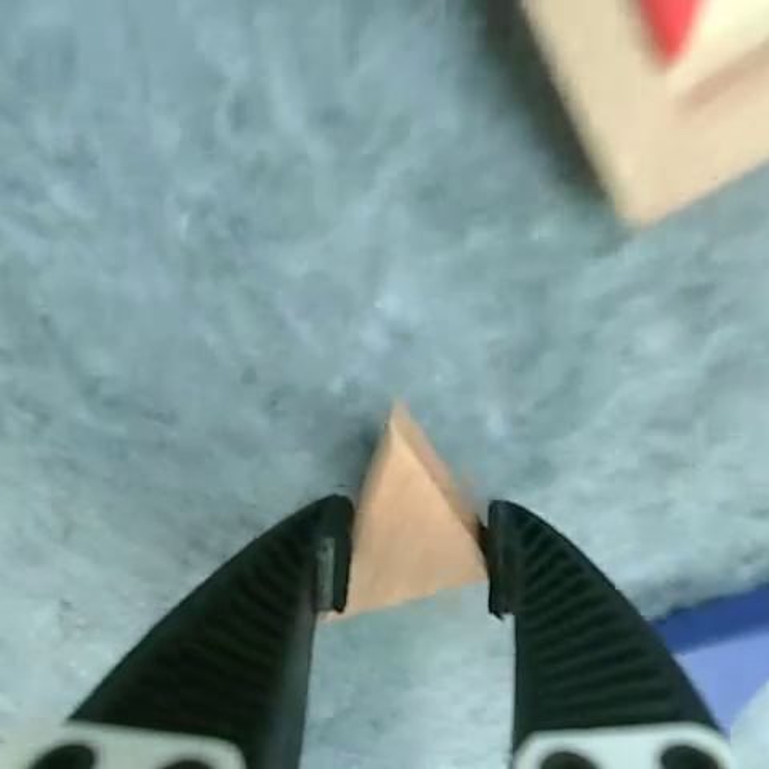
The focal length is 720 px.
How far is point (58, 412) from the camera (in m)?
0.118
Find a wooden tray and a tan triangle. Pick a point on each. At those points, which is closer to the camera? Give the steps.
Wooden tray: at (700, 152), depth ≈ 8.3 cm
Tan triangle: at (406, 529), depth ≈ 11.2 cm
Comparison: 8.3 < 11.2
Closer: wooden tray
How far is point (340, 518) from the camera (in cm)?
11.3
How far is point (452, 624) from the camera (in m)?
0.140
